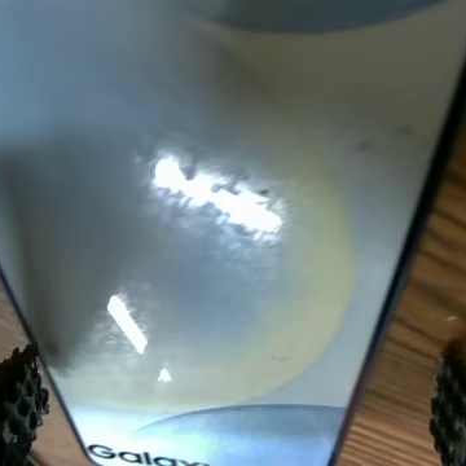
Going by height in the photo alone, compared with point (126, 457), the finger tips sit higher.
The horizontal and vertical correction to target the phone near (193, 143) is 6 mm to the left and 57 mm up.
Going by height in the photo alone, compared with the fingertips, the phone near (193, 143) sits higher.
